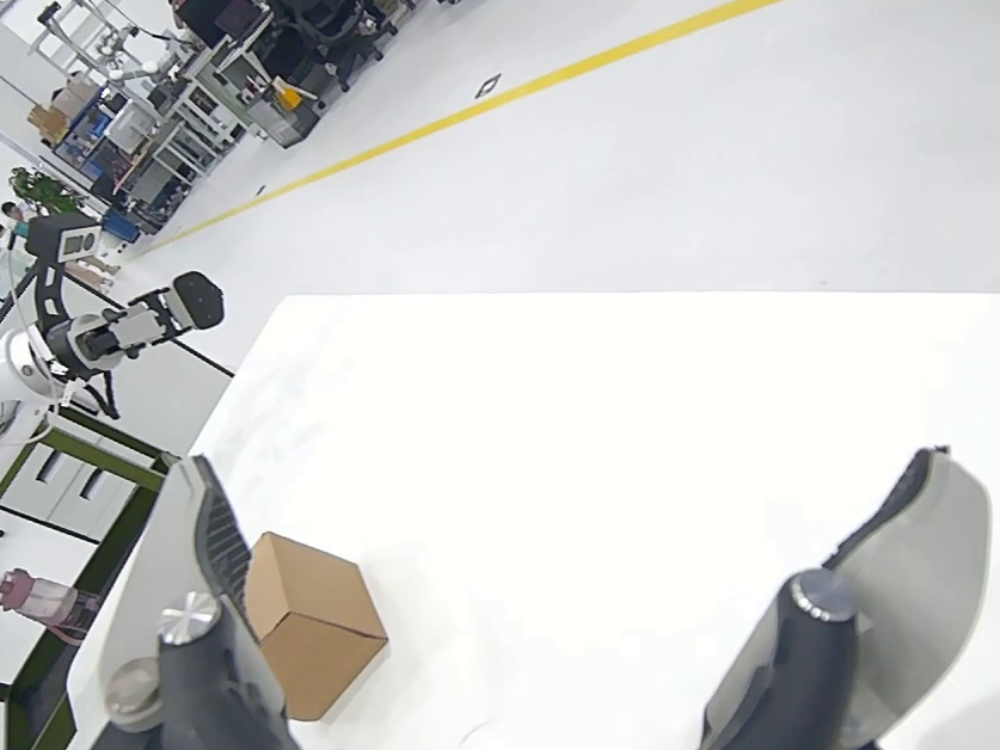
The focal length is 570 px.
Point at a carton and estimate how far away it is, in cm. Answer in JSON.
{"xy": [312, 615], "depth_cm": 35.3}
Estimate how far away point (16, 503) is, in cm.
132.8
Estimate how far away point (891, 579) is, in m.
0.078
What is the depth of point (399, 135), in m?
2.806
